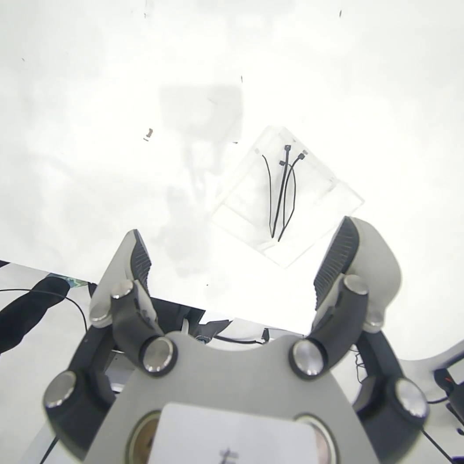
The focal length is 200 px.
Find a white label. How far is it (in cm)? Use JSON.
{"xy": [191, 434], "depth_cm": 4.1}
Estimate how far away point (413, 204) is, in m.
0.201
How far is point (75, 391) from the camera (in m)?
0.061
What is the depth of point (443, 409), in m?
1.903
